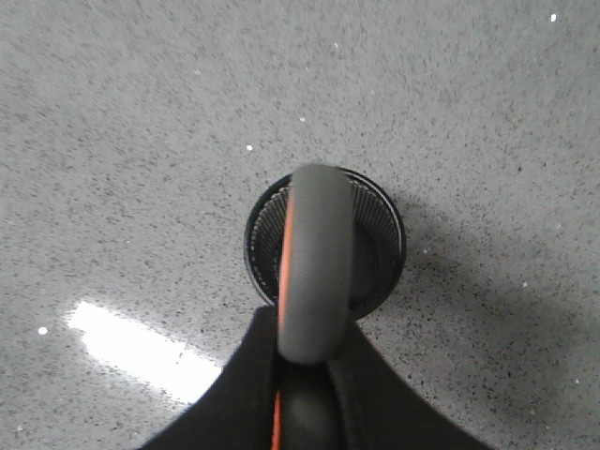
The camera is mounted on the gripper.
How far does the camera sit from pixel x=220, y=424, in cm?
6.7 cm, roughly.
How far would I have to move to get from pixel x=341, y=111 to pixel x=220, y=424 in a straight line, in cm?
About 33.0 cm, straight-line.
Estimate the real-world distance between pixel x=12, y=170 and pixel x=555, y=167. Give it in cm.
Approximately 42.8 cm.
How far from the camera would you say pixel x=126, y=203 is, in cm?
Approximately 36.3 cm.
